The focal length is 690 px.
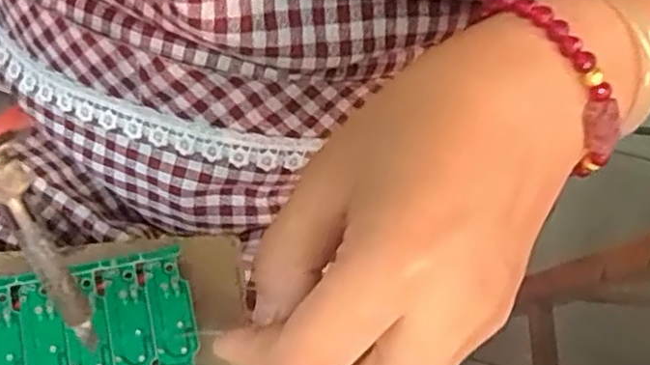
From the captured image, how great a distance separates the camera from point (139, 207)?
34.3 centimetres

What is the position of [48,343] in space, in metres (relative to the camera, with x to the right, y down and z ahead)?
(-0.091, 0.053, 0.218)

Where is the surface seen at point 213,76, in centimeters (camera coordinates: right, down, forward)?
(-4.9, -4.5, 30.0)

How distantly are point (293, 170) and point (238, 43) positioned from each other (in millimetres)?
73

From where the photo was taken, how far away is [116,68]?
305 millimetres

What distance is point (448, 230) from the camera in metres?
0.174

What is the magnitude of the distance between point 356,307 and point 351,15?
151 millimetres

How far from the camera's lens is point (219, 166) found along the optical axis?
320 millimetres

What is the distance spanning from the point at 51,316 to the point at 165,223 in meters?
0.130

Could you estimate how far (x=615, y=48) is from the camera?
0.746 feet

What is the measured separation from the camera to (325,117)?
0.323 m

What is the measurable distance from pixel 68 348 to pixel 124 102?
0.131 m

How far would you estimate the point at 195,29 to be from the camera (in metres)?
0.274

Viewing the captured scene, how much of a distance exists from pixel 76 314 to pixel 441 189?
10.8 centimetres

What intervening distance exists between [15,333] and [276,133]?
0.478 feet

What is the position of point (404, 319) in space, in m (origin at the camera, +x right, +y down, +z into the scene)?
(0.020, 0.035, 0.178)

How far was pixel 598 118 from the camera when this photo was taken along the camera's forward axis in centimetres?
21.6

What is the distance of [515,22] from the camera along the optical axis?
0.218 metres
